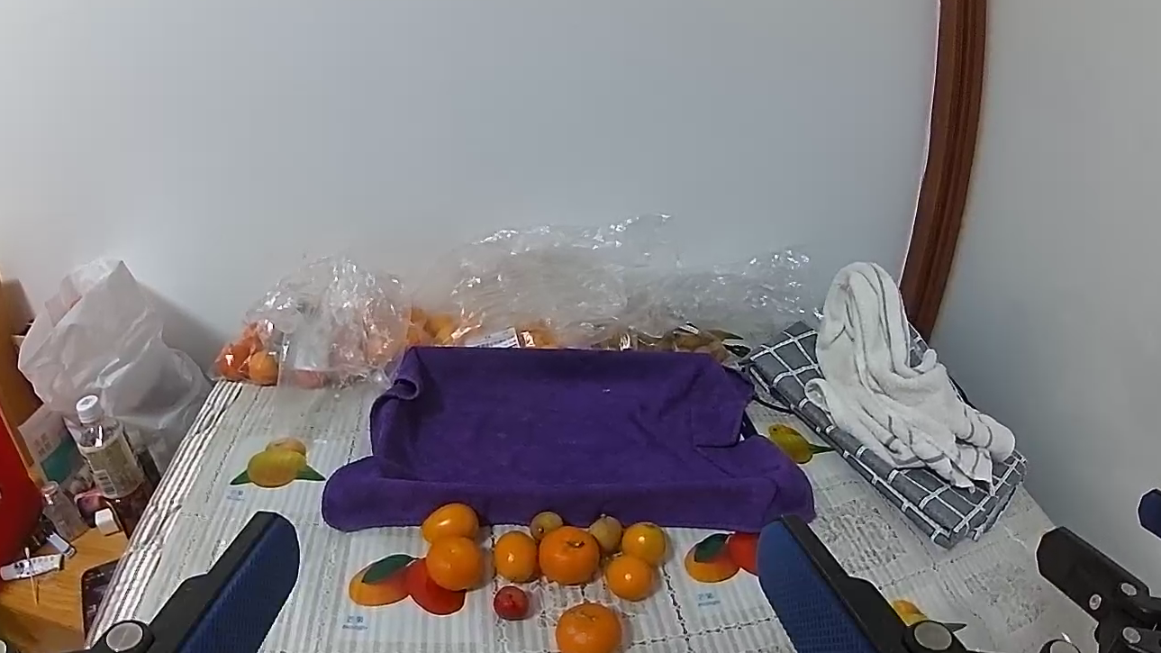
What gripper opening do I need for the orange near column 570, row 557, in mm? -> 43 millimetres
Report the point-to-point distance between the small red fruit near column 510, row 602 and the purple fleece cloth near column 580, row 435. I need it in mm. -> 203 millimetres
The purple fleece cloth near column 580, row 435 and the small red fruit near column 510, row 602: which of them is farther from the lens? -> The purple fleece cloth
Need depth of the orange near column 570, row 557 from the camera. I need it in mm. -> 356 millimetres
